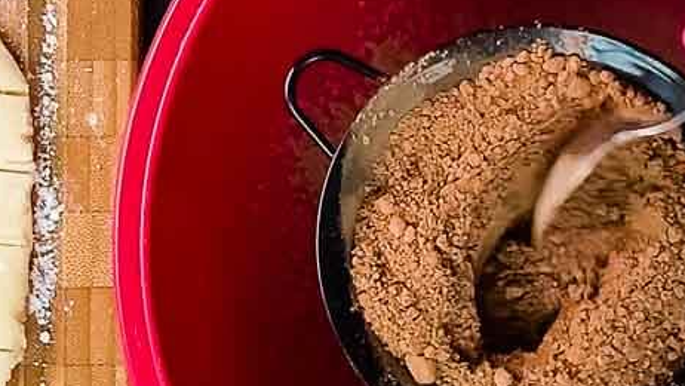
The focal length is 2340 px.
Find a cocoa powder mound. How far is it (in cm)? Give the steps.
Position in the image: (550, 291)
Edges: (390, 138), (682, 362)
Span in the image = sqrt((682 - 390)^2 + (362 - 138)^2) = 368 px
True span: about 8.9 cm
Distance = focal length * true span / span in the image = 2340 * 8.9 / 368 = 56.6 cm
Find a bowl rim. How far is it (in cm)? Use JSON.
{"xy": [141, 169], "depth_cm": 55.4}
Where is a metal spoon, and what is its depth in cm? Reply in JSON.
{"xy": [596, 152], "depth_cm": 56.4}
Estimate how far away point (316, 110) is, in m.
0.604
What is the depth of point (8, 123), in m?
0.619
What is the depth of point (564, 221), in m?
0.575
